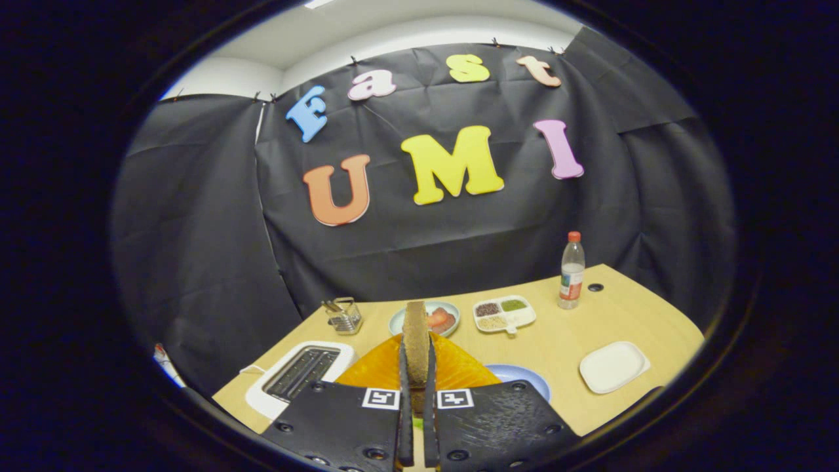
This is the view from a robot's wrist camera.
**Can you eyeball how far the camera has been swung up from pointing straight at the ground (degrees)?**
about 81°

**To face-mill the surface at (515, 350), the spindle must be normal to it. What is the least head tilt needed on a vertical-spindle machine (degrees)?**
about 0°

